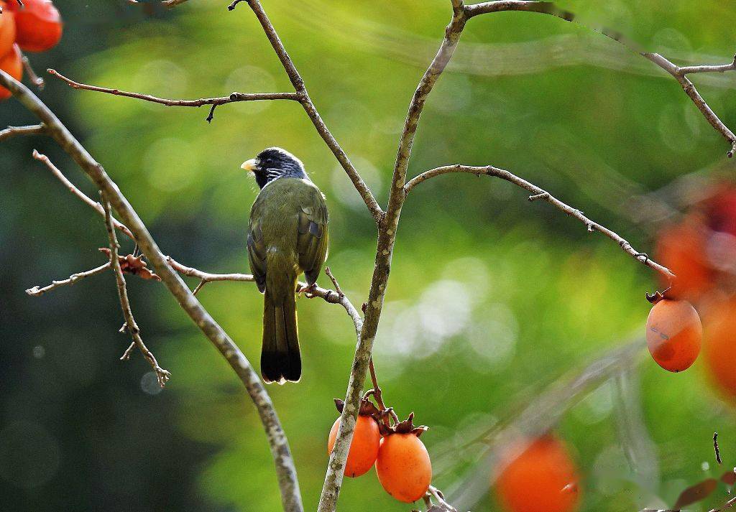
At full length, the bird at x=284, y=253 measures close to 22.5 cm.
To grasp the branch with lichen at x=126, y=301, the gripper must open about 0.6 cm.
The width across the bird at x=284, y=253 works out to 7.4 cm.
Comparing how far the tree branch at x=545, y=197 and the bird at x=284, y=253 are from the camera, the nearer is the tree branch.
